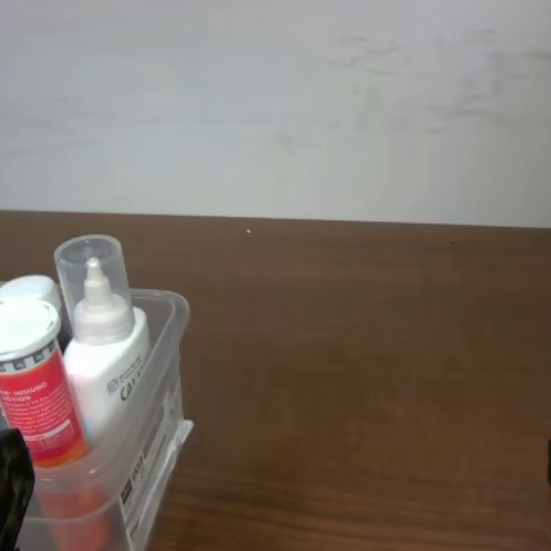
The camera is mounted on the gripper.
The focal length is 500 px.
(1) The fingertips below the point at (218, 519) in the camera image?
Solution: No.
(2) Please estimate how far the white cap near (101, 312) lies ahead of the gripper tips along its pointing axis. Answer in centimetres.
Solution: 13.5 cm in the pointing direction.
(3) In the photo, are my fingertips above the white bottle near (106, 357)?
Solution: No.
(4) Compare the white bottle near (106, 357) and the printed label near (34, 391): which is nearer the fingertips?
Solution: the printed label
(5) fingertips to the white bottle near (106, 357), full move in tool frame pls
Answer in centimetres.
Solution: Shift 7.8 cm left, 6.3 cm down and 12.6 cm forward.
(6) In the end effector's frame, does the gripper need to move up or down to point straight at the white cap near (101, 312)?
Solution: In the gripper's own frame, pointing straight at the white cap near (101, 312) requires the gripper to move down.
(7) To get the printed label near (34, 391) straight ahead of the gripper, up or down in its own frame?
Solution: It's down.
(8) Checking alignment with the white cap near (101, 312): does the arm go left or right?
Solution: I'd say left.
